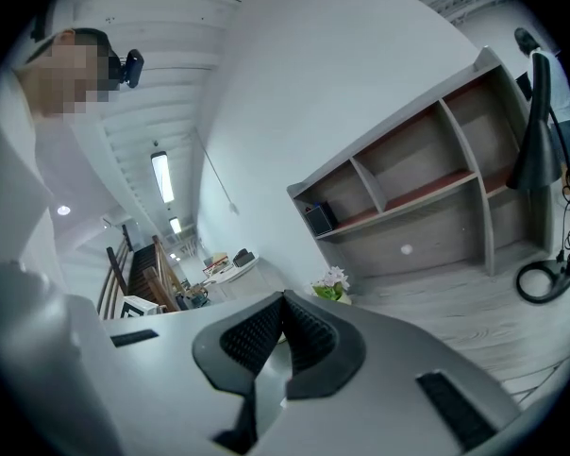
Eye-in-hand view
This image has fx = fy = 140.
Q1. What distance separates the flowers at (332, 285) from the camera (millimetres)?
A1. around 566 millimetres

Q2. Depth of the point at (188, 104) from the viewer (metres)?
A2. around 1.151 metres

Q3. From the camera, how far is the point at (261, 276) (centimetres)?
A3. around 130.9 centimetres

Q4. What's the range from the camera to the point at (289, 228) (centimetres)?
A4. around 104.8 centimetres

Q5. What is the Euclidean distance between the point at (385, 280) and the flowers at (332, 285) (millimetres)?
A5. around 275 millimetres

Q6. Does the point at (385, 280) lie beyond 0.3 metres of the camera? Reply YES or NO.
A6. YES

